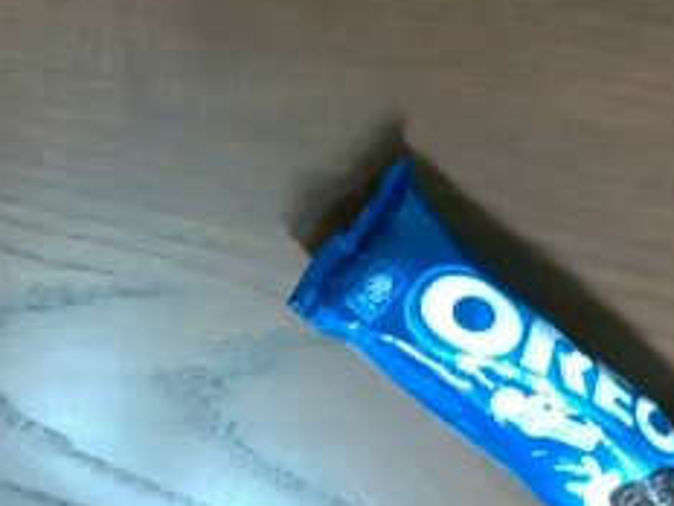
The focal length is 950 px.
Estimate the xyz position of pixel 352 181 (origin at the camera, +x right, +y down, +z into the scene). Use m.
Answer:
(0.004, -0.023, 0.308)

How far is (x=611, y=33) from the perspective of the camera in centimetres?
31.1

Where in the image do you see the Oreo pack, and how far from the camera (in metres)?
[553, 399], 0.283 metres

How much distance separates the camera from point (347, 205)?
0.309m

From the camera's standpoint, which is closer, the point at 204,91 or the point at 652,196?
the point at 204,91

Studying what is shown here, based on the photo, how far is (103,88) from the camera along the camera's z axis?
0.294 metres

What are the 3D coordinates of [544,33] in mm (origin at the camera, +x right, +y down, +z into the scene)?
(63, -69, 309)

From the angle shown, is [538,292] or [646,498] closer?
[646,498]

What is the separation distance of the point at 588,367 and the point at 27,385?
17.4 cm

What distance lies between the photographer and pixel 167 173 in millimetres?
300

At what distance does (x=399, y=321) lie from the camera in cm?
27.7

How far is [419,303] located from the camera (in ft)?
0.909

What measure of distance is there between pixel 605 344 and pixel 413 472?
75 millimetres

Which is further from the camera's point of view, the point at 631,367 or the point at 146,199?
the point at 631,367

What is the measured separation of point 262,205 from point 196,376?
0.061m

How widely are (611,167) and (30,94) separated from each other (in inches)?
7.34

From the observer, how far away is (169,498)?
12.48 inches

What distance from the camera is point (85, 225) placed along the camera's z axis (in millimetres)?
300
